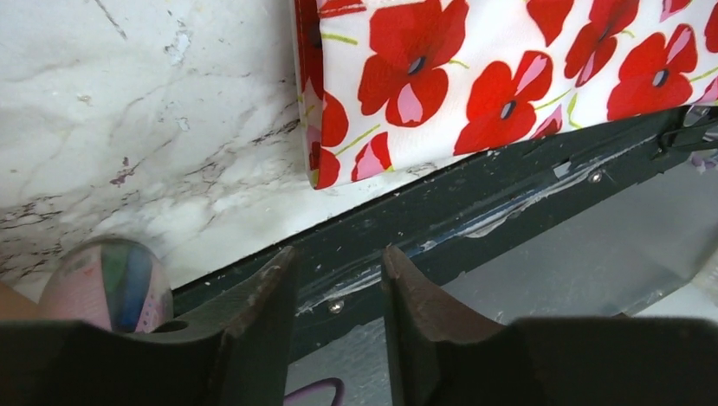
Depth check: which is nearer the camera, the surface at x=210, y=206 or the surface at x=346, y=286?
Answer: The surface at x=210, y=206.
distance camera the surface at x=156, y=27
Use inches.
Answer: 5.1 in.
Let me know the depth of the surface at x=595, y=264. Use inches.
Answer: 17.8 in.
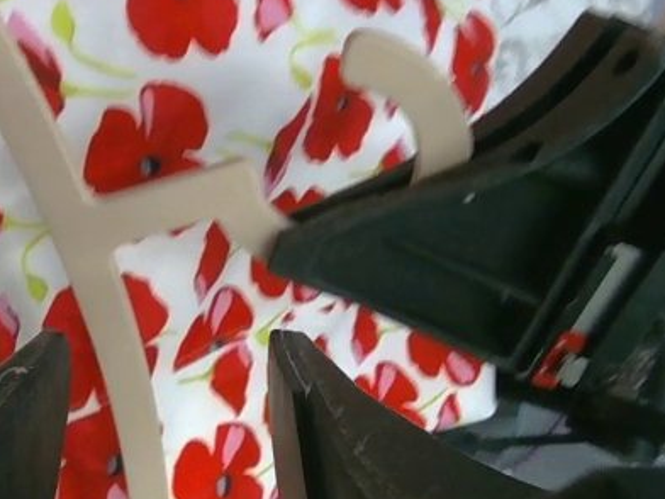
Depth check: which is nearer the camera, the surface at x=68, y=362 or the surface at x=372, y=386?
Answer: The surface at x=68, y=362.
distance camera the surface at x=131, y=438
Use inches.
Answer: 11.4 in.
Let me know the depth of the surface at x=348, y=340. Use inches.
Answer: 16.9 in.
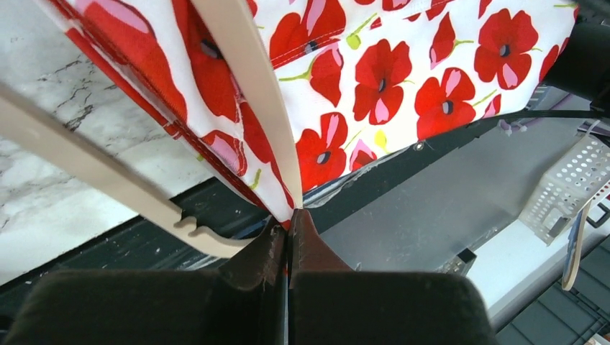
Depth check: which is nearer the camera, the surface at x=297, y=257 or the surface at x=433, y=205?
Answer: The surface at x=297, y=257.
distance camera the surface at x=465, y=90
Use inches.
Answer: 9.9 in.
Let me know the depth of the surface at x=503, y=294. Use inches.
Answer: 77.2 in.
